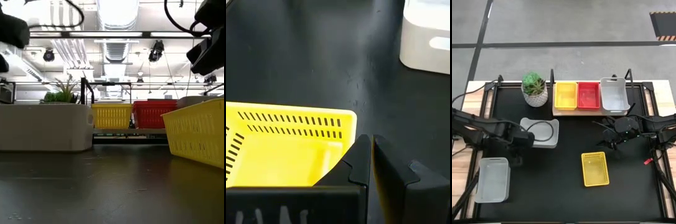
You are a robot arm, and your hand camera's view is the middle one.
Guess how far the point at <312, 141> is from the lens. A rough figure will do.
252 mm
What distance separates the yellow basket at pixel <269, 149> from the camera? A rough figure will do.
252 mm
Check: the point at <317, 46> nearer than 600 mm to camera? Answer yes or no.
yes
What depth would a depth sensor at the camera report for the point at <243, 68>? A rough figure will do.
332 mm
What distance is the point at <246, 142> from the camera at? A rough figure will do.
257 mm
Tell me which of the point at <320, 156> and the point at <376, 33> is more distant from the lens.
the point at <376, 33>
Less than 300 mm from the camera: is that where the point at <265, 27> is? Answer yes or no.
no
What distance is there between the yellow basket at pixel <269, 149> and the point at <320, 156>? A rough figure will do.
63 mm
